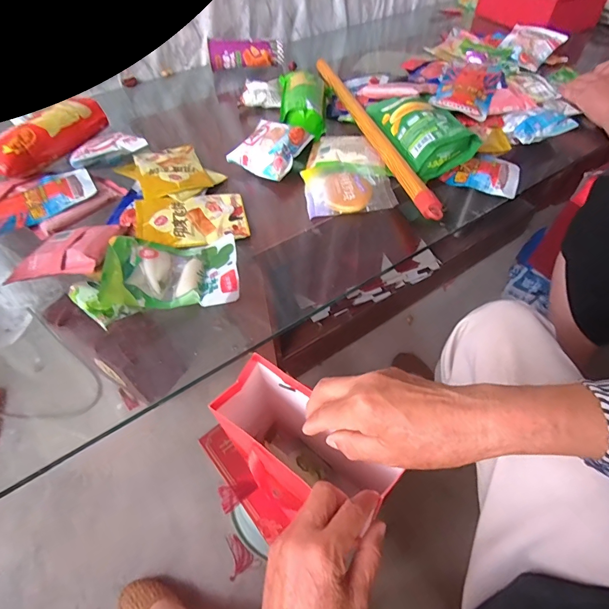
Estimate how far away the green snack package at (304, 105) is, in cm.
70.7
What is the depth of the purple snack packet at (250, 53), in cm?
87.3
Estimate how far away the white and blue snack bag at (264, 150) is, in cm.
62.7
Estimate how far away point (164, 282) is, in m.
0.44
